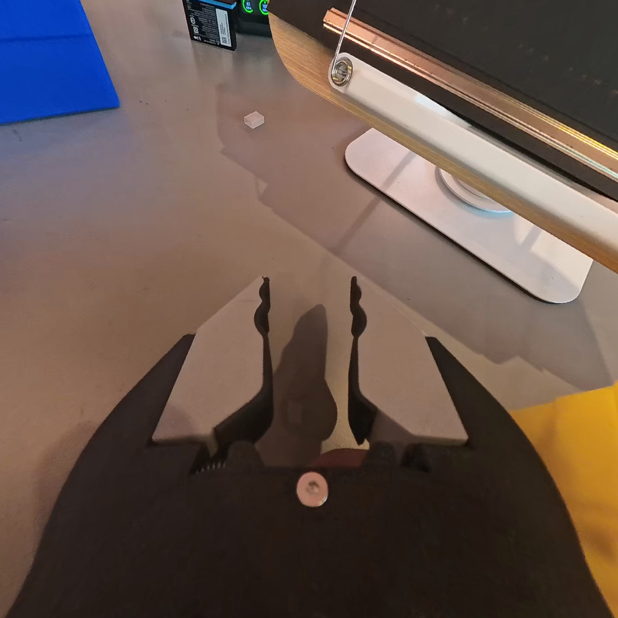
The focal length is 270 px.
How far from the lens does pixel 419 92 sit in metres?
0.13

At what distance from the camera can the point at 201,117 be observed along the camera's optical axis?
0.25 m

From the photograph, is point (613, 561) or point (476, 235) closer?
point (613, 561)

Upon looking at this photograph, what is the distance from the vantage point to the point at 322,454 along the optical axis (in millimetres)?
147

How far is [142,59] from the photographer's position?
27.1 cm

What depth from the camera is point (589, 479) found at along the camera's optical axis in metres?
0.10

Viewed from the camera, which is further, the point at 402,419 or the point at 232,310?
the point at 232,310

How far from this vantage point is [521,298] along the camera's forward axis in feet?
0.68

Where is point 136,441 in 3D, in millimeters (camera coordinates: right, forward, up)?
(-39, 62, -30)

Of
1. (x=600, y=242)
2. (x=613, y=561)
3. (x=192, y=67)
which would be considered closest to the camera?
(x=613, y=561)

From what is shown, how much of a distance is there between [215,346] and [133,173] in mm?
201

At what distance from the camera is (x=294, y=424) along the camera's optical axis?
0.15 meters

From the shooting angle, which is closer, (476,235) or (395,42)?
(395,42)

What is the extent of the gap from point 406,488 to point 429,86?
6.60 inches

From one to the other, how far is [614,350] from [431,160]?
19.8 centimetres

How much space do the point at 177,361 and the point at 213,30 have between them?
1.244 feet

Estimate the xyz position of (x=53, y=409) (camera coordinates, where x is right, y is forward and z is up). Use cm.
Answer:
(-13.2, 14.1, -5.2)

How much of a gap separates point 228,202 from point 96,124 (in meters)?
0.14

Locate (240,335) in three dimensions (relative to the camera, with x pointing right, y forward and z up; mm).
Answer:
(-24, 92, -9)

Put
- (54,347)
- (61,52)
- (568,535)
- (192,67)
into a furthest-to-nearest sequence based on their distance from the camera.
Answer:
1. (192,67)
2. (61,52)
3. (54,347)
4. (568,535)

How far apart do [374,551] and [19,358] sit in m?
0.20

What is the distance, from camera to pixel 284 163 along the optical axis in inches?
9.25

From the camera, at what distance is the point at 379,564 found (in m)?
0.04
